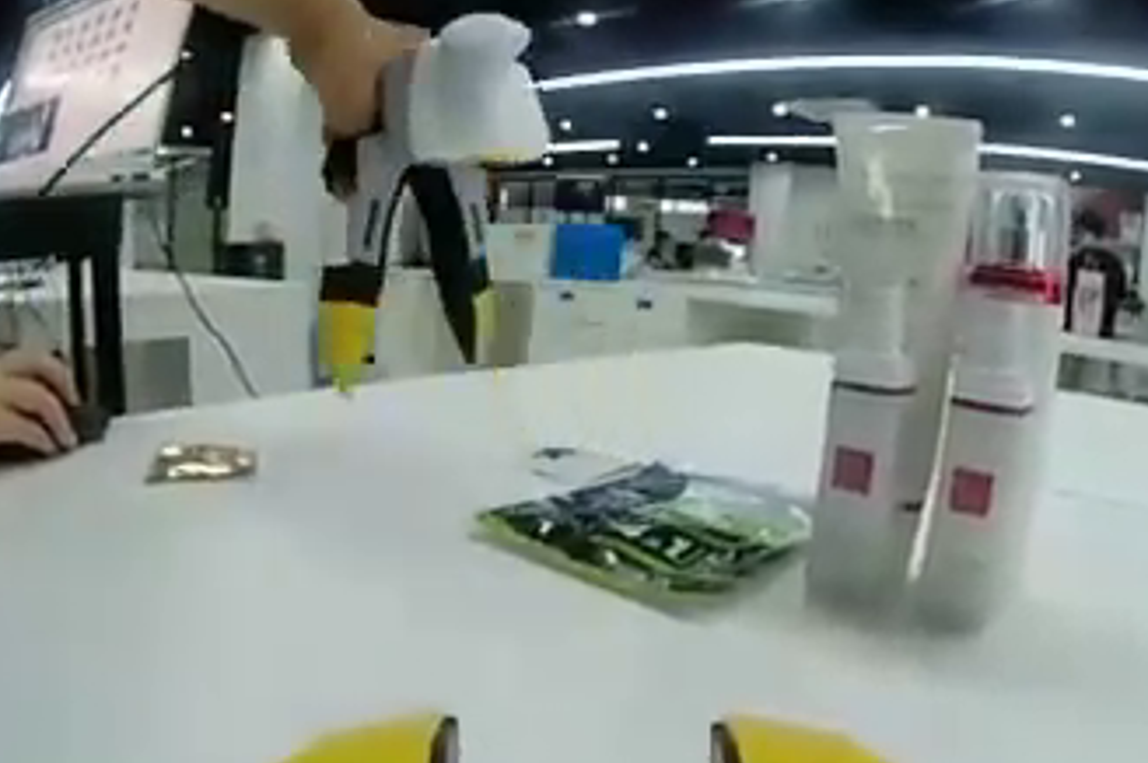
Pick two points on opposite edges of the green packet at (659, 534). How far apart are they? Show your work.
Actual size ≈ 12.7 cm
Opposite edges: (513, 504), (780, 559)
Apparent size = √((780 − 513)² + (559 − 504)²) = 273 px
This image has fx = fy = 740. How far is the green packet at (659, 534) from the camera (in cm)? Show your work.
Depth = focal length × actual size ÷ apparent size = 740 × 12.7 ÷ 273 = 34.4 cm
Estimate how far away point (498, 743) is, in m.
0.179
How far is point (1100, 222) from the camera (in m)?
4.151
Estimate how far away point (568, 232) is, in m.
3.261
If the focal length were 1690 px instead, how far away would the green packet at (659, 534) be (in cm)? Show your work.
Depth = focal length × actual size ÷ apparent size = 1690 × 12.7 ÷ 273 = 78.6 cm
